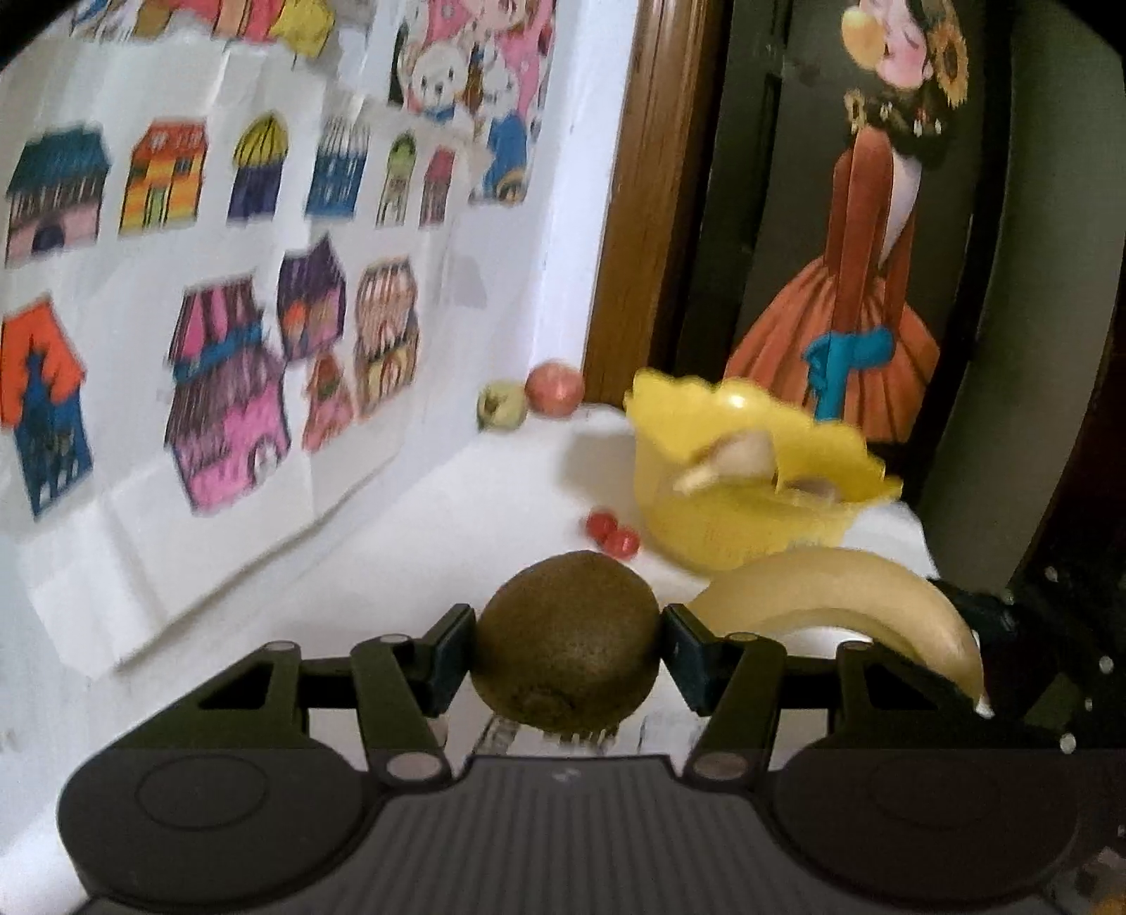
Seen from behind a backlit sign showing this photo, does the painted girl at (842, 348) appear to the right or left of the kiwi?
left
If the picture were rotated 90 degrees clockwise, would the painted girl appear above or below the kiwi?
below
To crop the kiwi out of the photo while keeping the painted girl, which edge should you trim from: bottom or top?
bottom
